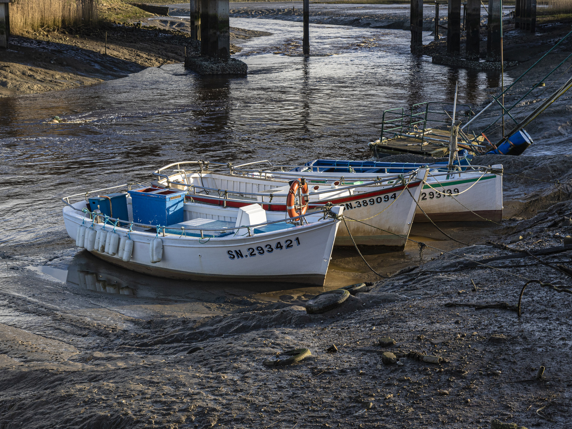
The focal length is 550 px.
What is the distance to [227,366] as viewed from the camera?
232 inches

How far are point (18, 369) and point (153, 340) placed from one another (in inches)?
63.9

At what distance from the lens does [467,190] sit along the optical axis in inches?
488

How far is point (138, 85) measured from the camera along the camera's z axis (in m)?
34.4

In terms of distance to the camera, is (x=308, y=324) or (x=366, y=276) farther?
(x=366, y=276)

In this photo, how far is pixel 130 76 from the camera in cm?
3696

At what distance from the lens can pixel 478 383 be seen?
16.3 ft

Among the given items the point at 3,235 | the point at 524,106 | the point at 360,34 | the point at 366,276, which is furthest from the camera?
the point at 360,34

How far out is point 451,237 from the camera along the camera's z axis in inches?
456

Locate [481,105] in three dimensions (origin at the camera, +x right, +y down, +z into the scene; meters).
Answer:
(8.86, -4.92, 24.63)

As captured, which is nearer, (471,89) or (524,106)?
(524,106)

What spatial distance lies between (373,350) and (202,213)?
653cm

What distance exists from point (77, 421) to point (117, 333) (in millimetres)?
2769

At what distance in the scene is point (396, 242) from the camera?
1161cm

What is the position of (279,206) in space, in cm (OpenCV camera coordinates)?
(-13, -16, 1119)

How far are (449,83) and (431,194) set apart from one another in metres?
23.8

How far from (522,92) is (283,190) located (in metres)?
18.5

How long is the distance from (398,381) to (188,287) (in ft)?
18.7

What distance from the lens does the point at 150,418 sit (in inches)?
195

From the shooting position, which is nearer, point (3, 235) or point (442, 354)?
point (442, 354)

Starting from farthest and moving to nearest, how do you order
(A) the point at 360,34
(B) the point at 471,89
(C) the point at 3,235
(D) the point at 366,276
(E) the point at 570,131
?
(A) the point at 360,34 > (B) the point at 471,89 > (E) the point at 570,131 > (C) the point at 3,235 > (D) the point at 366,276

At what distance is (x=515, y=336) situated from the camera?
223 inches

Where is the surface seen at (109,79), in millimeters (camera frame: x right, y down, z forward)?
(-11327, -8657, 35452)
